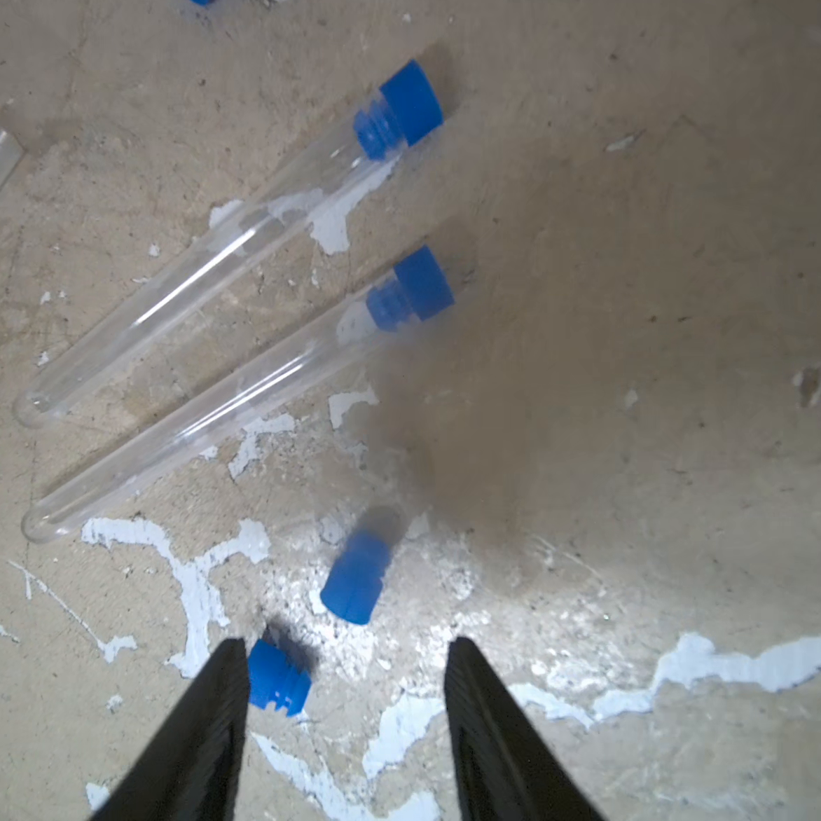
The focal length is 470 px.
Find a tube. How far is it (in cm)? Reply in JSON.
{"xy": [399, 115], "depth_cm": 11.7}
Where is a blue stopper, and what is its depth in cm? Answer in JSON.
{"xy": [278, 685], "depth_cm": 14.2}
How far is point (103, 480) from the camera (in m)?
0.159
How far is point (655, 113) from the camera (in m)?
0.115
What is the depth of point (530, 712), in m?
0.135
